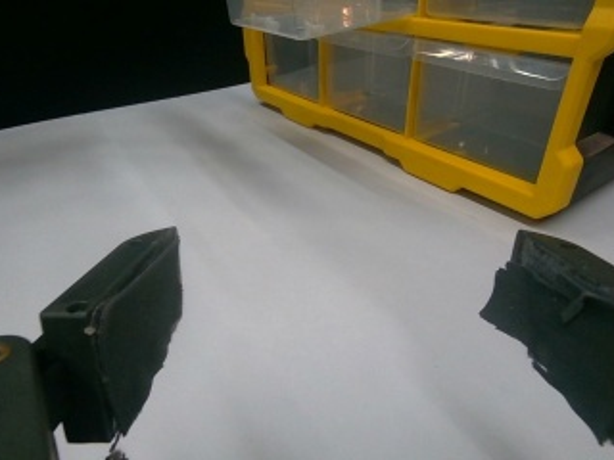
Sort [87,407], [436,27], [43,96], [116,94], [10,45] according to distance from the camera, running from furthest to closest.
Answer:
[116,94] → [43,96] → [10,45] → [436,27] → [87,407]

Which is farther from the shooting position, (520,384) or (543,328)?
(520,384)

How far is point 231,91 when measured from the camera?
1.973ft

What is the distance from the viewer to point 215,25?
77.7 centimetres

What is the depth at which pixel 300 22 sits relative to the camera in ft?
0.88

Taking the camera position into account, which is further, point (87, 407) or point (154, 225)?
point (154, 225)

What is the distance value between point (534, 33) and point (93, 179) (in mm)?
364

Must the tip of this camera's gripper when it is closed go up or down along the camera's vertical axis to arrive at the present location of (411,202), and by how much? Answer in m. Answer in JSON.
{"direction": "up", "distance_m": 0.028}

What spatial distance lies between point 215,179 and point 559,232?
0.27 meters

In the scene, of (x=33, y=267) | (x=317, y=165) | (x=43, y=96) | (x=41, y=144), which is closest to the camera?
(x=33, y=267)

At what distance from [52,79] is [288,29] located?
58.1cm

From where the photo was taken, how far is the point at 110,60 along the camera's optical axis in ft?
2.33

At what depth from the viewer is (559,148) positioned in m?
0.25

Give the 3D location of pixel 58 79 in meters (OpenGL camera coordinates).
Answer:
(-0.413, 0.251, -0.682)

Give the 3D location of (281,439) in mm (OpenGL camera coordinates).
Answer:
(-11, -85, -168)

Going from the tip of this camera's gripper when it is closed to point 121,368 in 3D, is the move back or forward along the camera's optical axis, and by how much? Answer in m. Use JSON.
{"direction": "back", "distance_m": 0.040}

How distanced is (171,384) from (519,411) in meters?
0.15

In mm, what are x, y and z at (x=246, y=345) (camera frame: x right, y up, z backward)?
(-30, -58, -209)

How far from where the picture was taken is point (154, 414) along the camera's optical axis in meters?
0.18

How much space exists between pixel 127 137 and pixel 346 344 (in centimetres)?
37.9

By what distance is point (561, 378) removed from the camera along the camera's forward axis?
71mm

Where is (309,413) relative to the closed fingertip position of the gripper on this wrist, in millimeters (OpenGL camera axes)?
(-6, -72, -65)

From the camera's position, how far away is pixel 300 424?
173mm

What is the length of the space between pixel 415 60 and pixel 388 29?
0.03m

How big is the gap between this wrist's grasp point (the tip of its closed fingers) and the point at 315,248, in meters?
0.16

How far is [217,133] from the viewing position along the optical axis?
1.513 ft

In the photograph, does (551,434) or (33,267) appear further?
(33,267)
